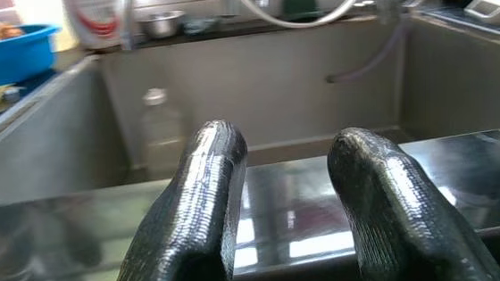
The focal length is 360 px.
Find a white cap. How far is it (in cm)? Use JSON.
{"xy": [156, 96], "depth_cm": 54.7}
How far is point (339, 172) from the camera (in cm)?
9.8
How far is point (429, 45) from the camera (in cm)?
55.8
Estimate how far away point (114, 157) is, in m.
0.574
